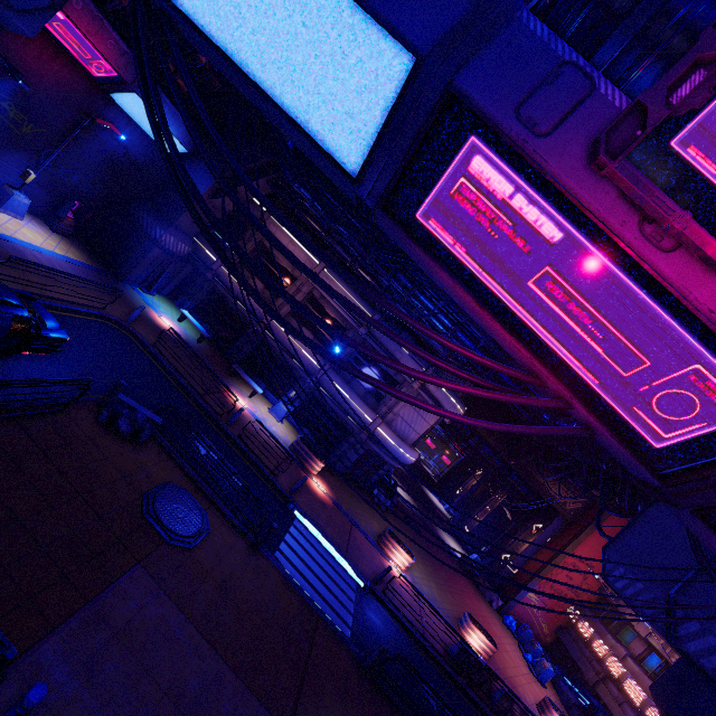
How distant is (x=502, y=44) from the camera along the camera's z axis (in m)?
3.33

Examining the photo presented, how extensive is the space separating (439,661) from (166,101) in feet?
93.6

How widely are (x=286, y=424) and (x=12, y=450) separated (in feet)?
53.2

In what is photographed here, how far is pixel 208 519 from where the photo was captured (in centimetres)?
1098

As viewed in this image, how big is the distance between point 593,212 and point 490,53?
1765 millimetres

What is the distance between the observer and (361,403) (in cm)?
2306

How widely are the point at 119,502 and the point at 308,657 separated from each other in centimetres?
660

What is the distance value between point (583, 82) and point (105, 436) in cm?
1260

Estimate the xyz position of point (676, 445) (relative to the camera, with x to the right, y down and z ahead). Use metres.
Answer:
(3.43, 0.95, 3.85)

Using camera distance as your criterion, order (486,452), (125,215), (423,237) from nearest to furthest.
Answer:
(423,237) → (125,215) → (486,452)

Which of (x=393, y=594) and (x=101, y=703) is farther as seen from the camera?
(x=393, y=594)

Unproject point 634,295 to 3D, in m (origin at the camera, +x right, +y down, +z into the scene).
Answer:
(2.65, -0.59, 3.42)

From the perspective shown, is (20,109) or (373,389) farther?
(373,389)

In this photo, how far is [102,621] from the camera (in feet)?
21.9

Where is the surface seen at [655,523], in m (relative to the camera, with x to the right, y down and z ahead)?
(9.68, 5.38, 11.66)

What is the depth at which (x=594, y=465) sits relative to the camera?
1817 centimetres

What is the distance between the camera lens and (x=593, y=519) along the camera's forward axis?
28.4 meters

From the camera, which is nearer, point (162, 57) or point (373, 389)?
point (162, 57)

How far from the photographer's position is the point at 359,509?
72.3ft

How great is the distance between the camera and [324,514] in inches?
697

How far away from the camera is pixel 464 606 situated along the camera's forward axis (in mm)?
23406

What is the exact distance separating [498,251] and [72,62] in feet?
65.7

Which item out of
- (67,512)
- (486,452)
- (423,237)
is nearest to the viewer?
(423,237)
